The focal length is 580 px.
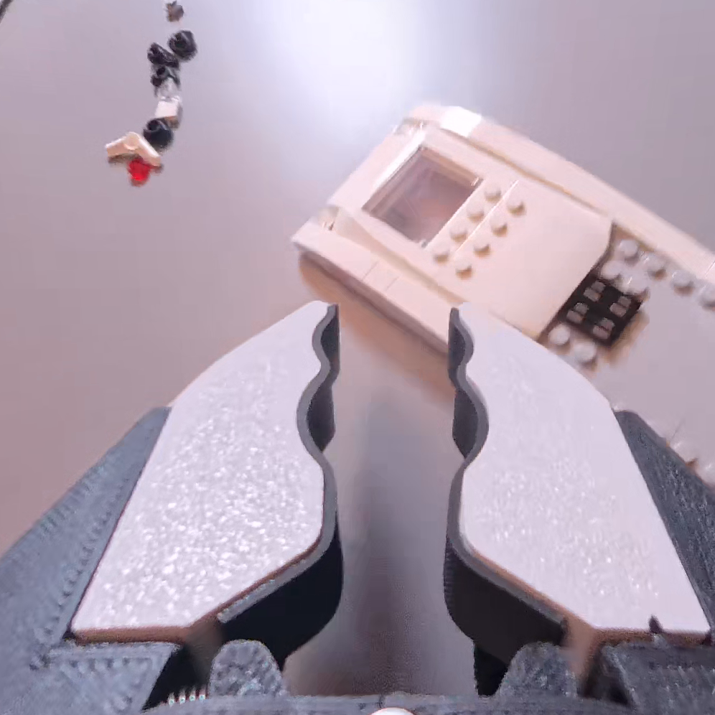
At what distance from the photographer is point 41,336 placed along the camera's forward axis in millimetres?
199

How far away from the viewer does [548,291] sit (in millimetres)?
156

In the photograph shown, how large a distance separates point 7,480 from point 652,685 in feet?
0.599

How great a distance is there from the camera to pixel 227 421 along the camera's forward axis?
3.68 inches

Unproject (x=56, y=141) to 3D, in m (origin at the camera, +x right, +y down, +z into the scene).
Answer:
(-0.116, -0.085, 0.234)

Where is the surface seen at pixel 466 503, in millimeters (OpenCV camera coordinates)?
(15, 20, 77)

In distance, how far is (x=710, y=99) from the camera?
17.4cm

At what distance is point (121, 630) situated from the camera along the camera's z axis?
0.065 m

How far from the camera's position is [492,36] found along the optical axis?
204 mm

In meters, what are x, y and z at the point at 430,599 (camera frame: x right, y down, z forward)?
(0.019, 0.059, 0.142)

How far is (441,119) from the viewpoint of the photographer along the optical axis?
0.187 metres

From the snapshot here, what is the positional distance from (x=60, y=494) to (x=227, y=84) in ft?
0.516

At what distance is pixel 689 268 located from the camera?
0.150 m

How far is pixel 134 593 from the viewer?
6.8 centimetres
